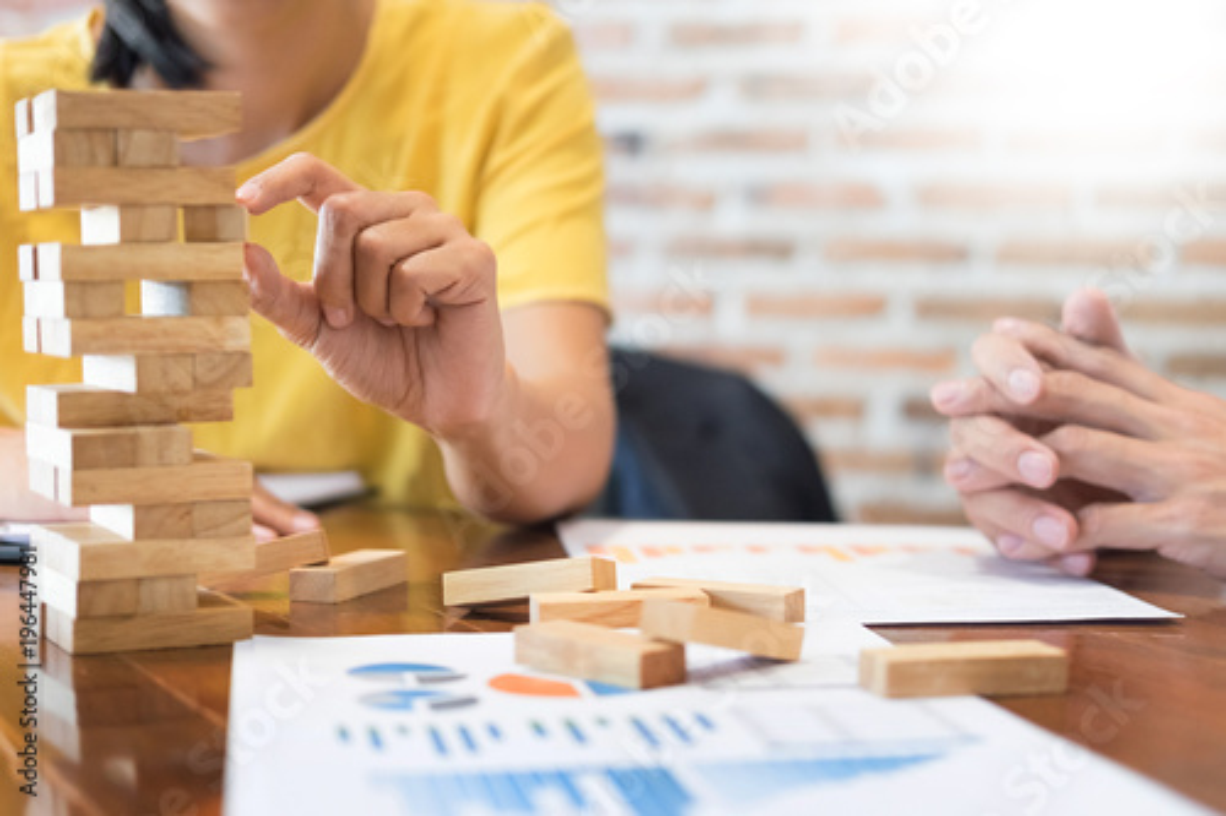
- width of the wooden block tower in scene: 7.7 centimeters
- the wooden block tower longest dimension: 19.7 centimeters
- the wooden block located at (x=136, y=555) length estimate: 7.6 centimeters
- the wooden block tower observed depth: 73.4 centimeters
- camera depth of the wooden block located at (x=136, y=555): 74.0 centimeters
